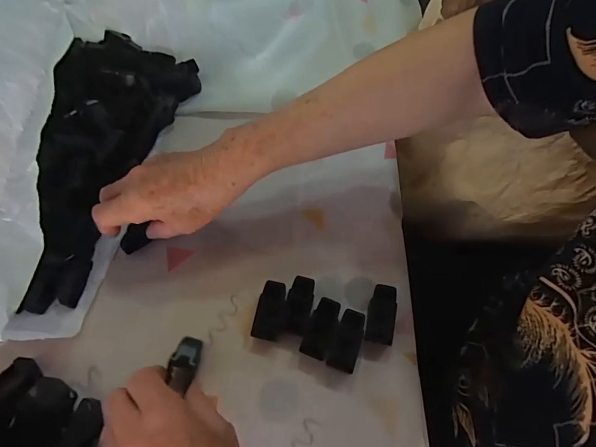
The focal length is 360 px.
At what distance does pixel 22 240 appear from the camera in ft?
0.944

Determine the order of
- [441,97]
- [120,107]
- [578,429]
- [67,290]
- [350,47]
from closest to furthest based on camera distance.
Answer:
[578,429]
[441,97]
[67,290]
[120,107]
[350,47]

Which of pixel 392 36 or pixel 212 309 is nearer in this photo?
pixel 212 309

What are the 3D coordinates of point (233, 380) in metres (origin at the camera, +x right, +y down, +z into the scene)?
(-0.054, 0.132, 0.308)

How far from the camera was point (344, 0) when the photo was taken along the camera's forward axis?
0.470 m

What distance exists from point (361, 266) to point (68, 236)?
283 millimetres

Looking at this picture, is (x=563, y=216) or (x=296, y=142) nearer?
(x=296, y=142)

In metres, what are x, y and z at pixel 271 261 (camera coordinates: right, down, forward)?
(-0.026, 0.037, 0.354)

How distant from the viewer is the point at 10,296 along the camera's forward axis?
262 mm

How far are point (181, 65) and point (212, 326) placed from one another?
30.9 cm

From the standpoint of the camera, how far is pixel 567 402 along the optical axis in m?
0.239

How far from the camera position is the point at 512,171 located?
0.390m

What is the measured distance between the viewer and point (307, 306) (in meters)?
0.321

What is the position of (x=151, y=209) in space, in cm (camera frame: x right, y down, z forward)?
(-11.9, -1.2, 29.6)

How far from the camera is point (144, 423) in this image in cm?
23.1

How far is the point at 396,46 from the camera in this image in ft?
0.902

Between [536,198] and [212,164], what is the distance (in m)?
0.327

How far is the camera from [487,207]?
0.416 metres

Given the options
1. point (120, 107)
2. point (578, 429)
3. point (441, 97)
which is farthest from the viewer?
point (120, 107)

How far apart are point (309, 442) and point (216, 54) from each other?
429 millimetres

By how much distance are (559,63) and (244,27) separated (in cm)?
35.1

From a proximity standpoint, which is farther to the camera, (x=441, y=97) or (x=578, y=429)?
(x=441, y=97)

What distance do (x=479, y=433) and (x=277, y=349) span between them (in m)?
0.193
